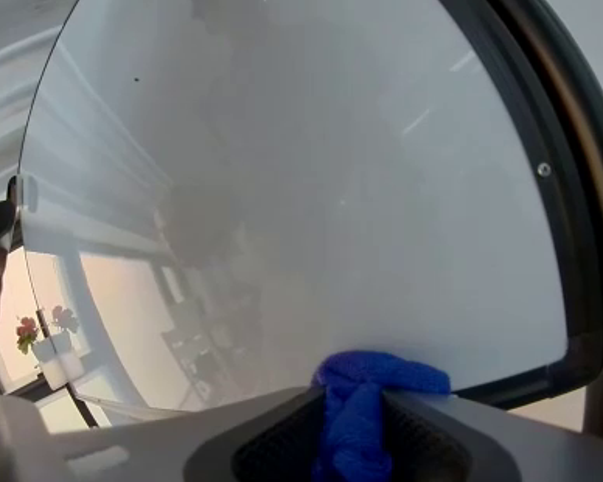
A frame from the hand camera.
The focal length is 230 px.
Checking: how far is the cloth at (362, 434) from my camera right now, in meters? About 0.078 meters
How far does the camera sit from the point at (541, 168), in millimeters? About 62 millimeters
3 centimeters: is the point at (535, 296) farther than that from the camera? Yes
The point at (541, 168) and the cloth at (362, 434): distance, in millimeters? About 135 millimeters
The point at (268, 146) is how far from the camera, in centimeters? About 12.1 centimeters
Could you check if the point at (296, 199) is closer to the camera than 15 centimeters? Yes
